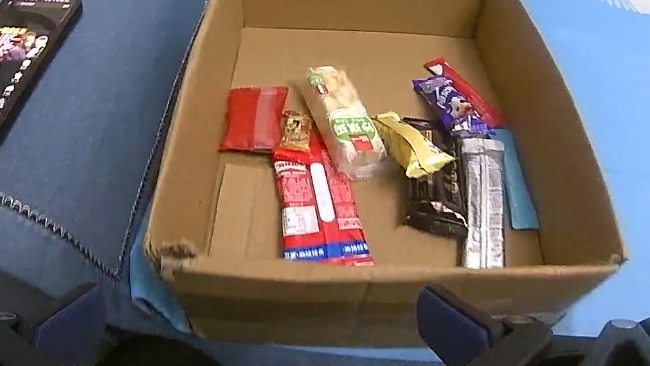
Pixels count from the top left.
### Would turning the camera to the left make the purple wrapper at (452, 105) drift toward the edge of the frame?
yes

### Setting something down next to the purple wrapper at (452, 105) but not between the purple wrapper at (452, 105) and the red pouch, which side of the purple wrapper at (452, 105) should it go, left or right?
right

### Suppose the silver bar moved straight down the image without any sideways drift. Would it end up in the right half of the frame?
yes

